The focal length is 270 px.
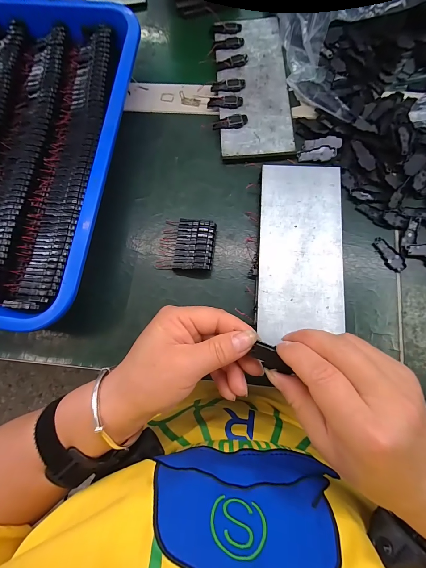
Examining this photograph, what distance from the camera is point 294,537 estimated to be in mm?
175

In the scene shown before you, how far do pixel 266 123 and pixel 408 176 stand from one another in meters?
0.16

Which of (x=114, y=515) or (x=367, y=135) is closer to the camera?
(x=114, y=515)

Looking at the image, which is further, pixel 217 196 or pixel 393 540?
pixel 217 196

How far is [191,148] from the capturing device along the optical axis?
30.8cm

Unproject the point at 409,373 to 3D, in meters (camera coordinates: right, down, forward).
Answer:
(0.120, 0.055, 0.163)

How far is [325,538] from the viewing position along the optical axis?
17.4cm

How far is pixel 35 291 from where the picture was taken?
246 mm

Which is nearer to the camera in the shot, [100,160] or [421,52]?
[100,160]

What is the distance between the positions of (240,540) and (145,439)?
0.351 feet

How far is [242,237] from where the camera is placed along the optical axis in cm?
28.1

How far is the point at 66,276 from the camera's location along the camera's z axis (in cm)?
23.7

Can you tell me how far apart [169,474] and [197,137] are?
329mm

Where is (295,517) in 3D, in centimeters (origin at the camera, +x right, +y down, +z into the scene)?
(5.7, 16.1, 18.5)

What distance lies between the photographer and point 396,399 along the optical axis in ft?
0.48

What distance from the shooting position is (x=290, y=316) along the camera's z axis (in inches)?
9.73

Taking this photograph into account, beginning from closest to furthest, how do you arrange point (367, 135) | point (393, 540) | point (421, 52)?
point (393, 540), point (367, 135), point (421, 52)

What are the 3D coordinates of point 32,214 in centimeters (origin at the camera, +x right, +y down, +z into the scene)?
(-18.3, -7.1, 27.2)

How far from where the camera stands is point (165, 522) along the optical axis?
0.17 m

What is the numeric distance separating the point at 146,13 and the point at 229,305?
0.41 m

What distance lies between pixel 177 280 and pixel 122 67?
0.23m

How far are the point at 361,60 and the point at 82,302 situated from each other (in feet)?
1.34

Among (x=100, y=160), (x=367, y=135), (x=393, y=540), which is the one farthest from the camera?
(x=367, y=135)
